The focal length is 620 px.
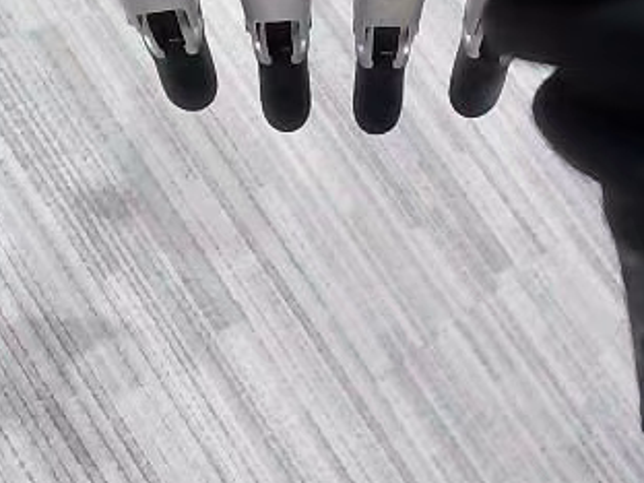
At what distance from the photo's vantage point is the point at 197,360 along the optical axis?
21.95 inches

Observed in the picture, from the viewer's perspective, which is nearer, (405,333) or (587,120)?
(587,120)

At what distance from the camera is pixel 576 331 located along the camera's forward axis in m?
0.673

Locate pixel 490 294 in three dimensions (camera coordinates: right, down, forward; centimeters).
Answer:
(18.1, 5.6, 66.2)

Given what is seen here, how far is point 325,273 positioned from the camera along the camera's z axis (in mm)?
622

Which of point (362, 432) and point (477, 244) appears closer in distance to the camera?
point (362, 432)

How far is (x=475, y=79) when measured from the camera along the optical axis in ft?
0.556

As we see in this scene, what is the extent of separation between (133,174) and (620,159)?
58.0cm

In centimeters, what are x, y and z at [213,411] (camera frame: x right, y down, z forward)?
(-9.2, 14.7, 54.4)

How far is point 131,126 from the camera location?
624mm

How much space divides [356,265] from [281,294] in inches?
3.29

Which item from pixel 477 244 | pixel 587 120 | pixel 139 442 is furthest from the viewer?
pixel 477 244

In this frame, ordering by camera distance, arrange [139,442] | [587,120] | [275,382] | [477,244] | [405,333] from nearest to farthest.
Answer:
[587,120] → [139,442] → [275,382] → [405,333] → [477,244]

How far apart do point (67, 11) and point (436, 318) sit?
0.476 metres

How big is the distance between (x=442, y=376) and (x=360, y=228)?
172 millimetres

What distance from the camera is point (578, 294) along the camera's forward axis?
0.693 meters

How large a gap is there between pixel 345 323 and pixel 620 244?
534mm

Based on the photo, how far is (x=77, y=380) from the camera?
0.526 metres

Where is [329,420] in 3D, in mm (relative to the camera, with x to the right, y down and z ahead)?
(8, 162, 567)

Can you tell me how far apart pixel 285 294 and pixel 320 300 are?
0.114 ft

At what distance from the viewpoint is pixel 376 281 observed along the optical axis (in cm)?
63.4

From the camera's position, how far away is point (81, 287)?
55.5 cm

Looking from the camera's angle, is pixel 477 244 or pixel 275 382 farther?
pixel 477 244
